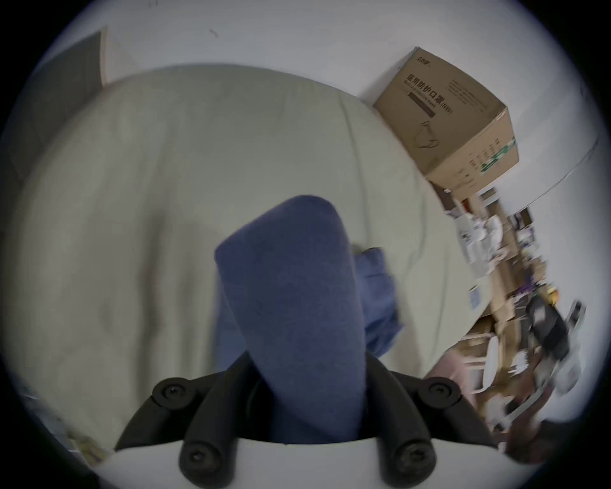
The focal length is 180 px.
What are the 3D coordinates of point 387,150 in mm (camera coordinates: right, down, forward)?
(288, -332, 540)

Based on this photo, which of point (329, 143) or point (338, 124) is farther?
point (338, 124)

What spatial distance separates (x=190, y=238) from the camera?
20.1 centimetres

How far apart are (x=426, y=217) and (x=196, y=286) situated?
1.893 feet

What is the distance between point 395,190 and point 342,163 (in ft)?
0.55

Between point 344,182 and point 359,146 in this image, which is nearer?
point 344,182

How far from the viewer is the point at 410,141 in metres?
0.65

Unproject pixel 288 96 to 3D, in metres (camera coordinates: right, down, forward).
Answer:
(-0.057, -0.477, 0.454)

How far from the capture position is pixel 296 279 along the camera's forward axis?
5.7 cm

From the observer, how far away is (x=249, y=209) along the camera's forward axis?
0.25 metres

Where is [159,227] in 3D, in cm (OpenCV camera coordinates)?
(-19.2, -2.3, 18.8)

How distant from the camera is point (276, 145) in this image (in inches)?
12.87

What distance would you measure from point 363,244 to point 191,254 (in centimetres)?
26.8

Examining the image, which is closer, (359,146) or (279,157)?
(279,157)

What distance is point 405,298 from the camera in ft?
1.00

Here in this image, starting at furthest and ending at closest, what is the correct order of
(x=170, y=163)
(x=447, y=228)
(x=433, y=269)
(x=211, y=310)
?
(x=447, y=228)
(x=433, y=269)
(x=170, y=163)
(x=211, y=310)

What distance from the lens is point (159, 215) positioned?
0.19m

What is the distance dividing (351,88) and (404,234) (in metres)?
0.89

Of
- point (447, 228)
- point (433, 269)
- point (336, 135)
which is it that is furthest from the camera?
point (447, 228)

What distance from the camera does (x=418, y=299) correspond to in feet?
1.05

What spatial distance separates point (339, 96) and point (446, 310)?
0.92 m

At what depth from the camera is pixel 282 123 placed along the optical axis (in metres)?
0.37

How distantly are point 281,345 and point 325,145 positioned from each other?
437mm
